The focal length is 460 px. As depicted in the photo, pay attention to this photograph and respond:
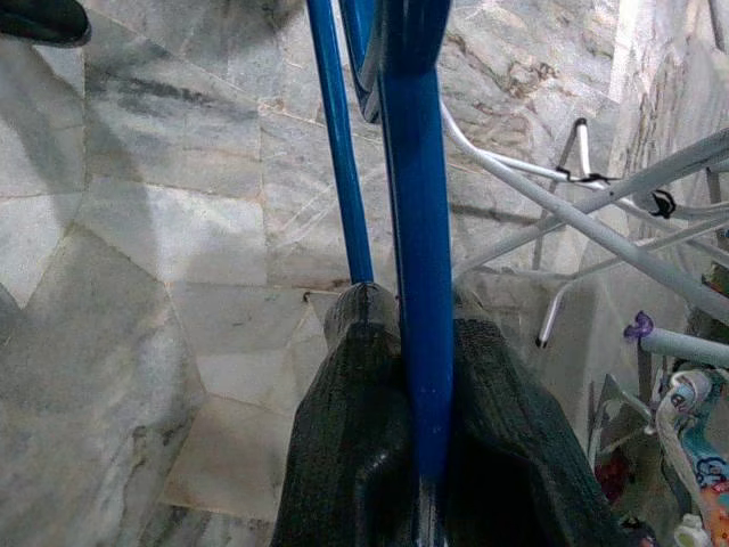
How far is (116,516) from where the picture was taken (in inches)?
30.37

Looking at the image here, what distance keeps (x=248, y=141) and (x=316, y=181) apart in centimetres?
13.7

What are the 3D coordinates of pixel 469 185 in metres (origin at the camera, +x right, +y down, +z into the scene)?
(0.234, -0.186, 1.018)

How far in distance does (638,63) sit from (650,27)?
0.359ft

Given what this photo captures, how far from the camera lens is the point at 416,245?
0.060m

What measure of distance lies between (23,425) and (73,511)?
0.547 feet

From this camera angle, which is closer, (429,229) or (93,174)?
(429,229)

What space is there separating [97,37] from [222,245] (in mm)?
350

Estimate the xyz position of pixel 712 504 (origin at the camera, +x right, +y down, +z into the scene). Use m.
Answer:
(0.999, 0.673, 1.325)

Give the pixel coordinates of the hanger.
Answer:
(411, 217)

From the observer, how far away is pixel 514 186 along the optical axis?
71.4 centimetres

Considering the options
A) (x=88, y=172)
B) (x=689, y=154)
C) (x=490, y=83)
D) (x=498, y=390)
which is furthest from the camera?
(x=490, y=83)

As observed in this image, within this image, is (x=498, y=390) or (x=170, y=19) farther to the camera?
(x=170, y=19)

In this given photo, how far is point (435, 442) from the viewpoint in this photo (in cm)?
6.3

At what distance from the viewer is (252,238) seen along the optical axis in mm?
805

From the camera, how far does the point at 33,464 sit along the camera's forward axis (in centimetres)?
70.9

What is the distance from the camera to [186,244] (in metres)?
0.758

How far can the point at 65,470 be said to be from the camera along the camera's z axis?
28.72 inches
